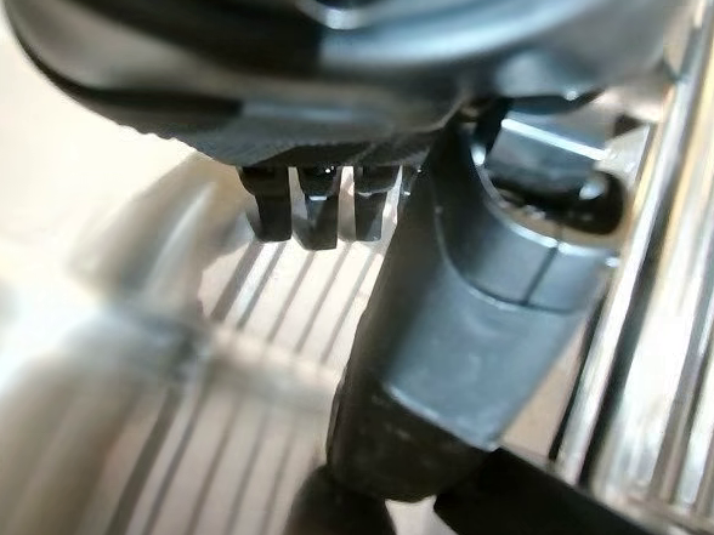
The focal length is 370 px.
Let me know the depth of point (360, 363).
Estimated at 6.9 centimetres.
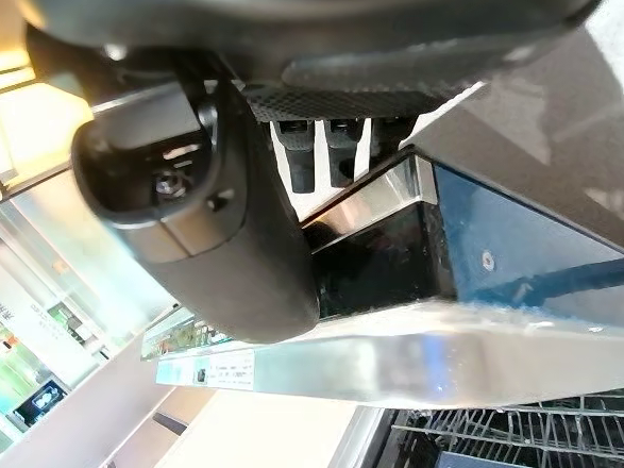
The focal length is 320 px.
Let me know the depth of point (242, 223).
Estimated at 6.6 centimetres.
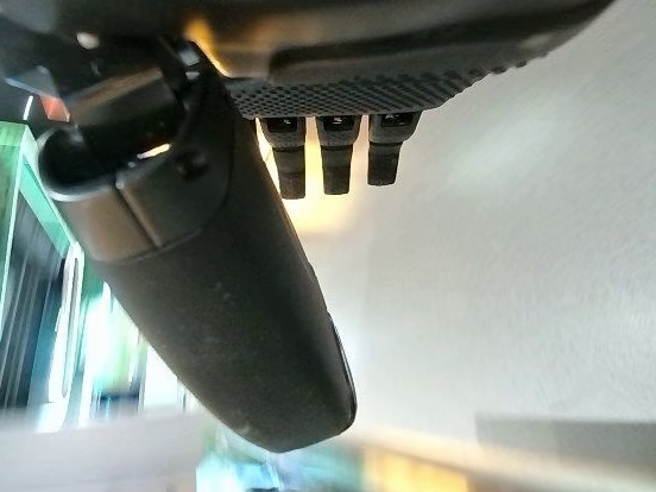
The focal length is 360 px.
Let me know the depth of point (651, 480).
Estimated at 17.5 centimetres.
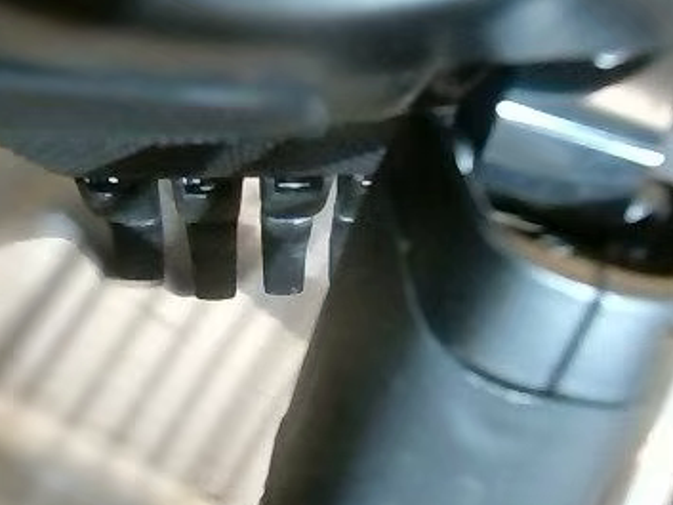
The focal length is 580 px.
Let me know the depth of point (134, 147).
Estimated at 7.1 centimetres.
